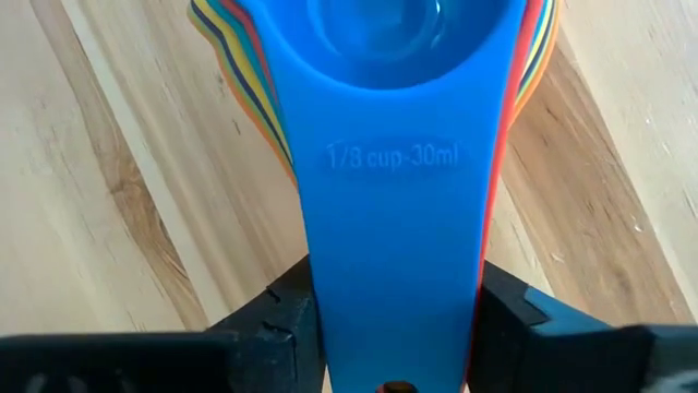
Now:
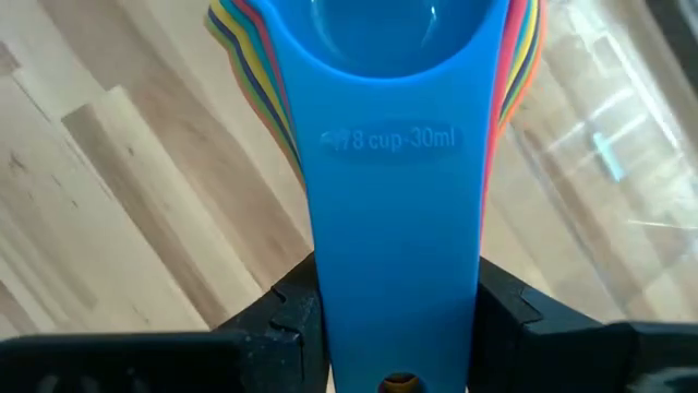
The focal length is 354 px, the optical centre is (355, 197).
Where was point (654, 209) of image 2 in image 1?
out of view
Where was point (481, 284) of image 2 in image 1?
on the gripper
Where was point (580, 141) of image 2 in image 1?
out of view
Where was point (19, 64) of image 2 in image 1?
out of view
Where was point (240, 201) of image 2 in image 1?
[572, 191]
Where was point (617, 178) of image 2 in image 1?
out of view
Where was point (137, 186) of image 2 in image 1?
hidden
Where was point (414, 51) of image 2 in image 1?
moved
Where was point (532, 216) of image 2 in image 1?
out of view
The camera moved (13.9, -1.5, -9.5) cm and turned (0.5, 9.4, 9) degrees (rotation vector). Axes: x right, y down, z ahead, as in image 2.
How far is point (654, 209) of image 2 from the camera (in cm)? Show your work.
In image 1: out of view, so can't triangulate
Depth ≈ 27.7 cm
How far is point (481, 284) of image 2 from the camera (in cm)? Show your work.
In image 1: it moves with the camera, so can't triangulate
Depth ≈ 7.6 cm
